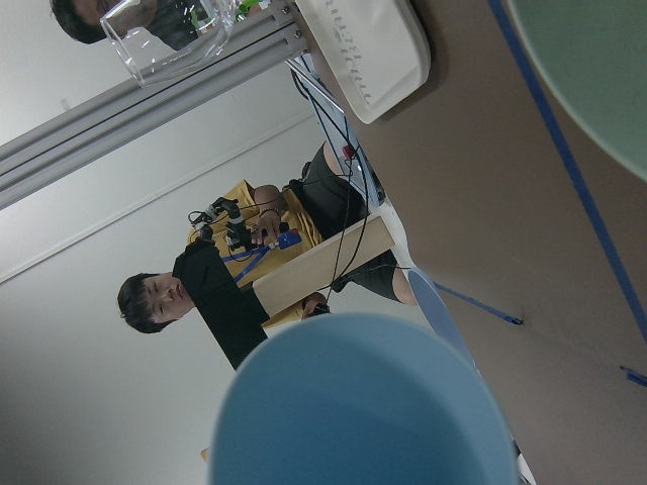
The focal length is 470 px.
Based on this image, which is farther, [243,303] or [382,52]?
[243,303]

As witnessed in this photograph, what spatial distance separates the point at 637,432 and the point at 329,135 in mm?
941

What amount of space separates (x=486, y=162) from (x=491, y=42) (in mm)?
98

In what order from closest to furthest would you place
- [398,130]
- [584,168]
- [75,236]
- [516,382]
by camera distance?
[584,168], [398,130], [516,382], [75,236]

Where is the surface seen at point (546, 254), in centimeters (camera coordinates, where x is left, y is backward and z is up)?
(-15.9, -33.5, -0.6)

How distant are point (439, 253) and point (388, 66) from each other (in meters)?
0.242

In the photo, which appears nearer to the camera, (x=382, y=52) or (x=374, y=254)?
(x=382, y=52)

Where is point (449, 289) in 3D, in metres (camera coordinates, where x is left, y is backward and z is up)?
(-0.164, -0.615, -0.058)

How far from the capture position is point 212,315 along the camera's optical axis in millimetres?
1218

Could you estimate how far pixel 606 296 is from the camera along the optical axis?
0.966ft

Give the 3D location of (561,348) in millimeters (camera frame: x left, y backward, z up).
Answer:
(-199, -393, -86)

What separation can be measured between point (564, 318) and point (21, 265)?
2607mm

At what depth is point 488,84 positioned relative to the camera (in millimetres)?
289

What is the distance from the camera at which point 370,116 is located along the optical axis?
0.497m

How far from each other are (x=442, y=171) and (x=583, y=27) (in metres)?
0.285

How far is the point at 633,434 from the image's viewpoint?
1.168ft

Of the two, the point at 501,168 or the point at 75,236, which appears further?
the point at 75,236

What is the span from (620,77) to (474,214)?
0.273m

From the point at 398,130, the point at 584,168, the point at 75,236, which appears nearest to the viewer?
the point at 584,168

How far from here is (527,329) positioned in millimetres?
443

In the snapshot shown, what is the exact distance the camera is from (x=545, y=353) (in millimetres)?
434

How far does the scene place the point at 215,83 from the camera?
59.4cm

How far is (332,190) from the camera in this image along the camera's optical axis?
147.5cm
